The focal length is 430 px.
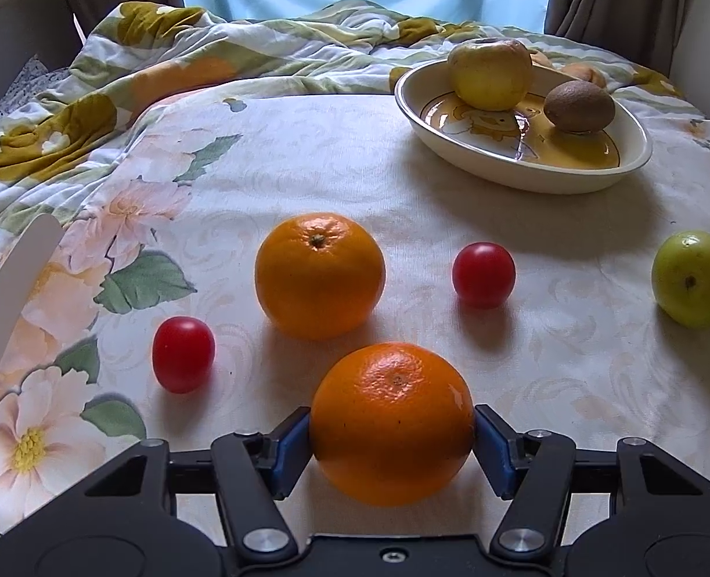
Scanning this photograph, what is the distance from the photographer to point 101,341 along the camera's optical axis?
0.682 ft

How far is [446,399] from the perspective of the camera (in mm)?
121

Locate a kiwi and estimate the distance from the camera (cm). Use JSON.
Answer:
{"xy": [579, 105], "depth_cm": 27.9}

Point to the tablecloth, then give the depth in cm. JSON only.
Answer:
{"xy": [337, 144], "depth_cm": 31.2}

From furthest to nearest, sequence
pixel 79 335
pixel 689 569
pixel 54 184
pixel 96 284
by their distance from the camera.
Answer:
1. pixel 54 184
2. pixel 96 284
3. pixel 79 335
4. pixel 689 569

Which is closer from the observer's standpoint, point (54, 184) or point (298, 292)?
point (298, 292)

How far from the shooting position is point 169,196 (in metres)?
0.29

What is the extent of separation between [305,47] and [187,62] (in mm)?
261

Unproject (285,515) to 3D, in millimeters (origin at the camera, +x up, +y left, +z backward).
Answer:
(-85, 28, -147)

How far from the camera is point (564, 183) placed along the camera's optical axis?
0.23 meters

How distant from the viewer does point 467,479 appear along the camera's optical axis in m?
0.15

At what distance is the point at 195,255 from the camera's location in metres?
0.24

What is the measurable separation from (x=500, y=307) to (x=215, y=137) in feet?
0.88

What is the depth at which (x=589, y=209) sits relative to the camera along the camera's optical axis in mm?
252

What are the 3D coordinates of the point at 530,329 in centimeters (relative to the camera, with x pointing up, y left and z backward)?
(-1.9, -8.4, -19.6)

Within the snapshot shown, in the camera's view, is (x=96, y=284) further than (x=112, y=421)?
Yes

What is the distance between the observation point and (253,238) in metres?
0.25

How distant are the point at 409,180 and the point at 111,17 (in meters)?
1.12

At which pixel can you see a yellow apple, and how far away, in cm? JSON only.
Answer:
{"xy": [490, 73], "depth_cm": 28.9}

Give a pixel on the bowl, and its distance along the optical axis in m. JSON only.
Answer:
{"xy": [522, 168], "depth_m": 0.228}

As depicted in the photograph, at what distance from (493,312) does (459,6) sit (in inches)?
58.97
